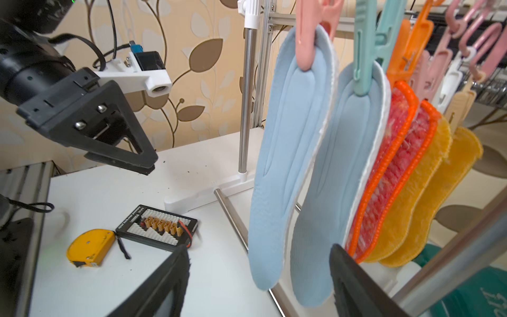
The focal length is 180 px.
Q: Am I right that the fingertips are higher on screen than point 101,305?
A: yes
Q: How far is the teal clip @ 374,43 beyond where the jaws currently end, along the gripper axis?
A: ~67 millimeters
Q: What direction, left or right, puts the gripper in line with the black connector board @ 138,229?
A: left
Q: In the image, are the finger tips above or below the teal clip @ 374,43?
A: below
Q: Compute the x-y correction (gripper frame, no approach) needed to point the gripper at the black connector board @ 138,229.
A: 250 millimeters left, then 204 millimeters down
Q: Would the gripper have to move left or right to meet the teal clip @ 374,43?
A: right
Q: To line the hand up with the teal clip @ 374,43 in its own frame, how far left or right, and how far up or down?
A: 72 millimeters right, then 97 millimeters up
